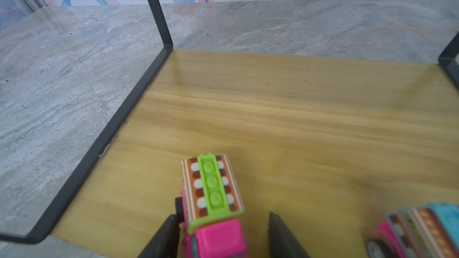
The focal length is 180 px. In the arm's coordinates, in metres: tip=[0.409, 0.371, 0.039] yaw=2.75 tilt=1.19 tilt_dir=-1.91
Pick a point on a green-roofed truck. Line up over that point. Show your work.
Green-roofed truck: at (213, 211)
Where the gripper would land: (221, 224)
Error right in the image: about 0.000 m
Error up in the image: about -0.002 m
Image right, in the arm's axes = (cos(yaw), sin(yaw)) = (cos(2.75), sin(2.75)) = (-0.924, 0.382)
Image up, in the arm's axes = (-sin(yaw), cos(yaw)) = (-0.382, -0.924)
Move = error right * image right + error up * image up = 0.000 * (-0.924, 0.382) + (-0.002) * (-0.382, -0.924) = (0.001, 0.002) m
New position = tip + move = (0.409, 0.371) + (0.001, 0.002) = (0.410, 0.373) m
Length of the move = sqrt(0.001^2 + 0.002^2) = 0.002 m
Lined up to begin with (within 0.02 m)? 0.002 < 0.02, so yes
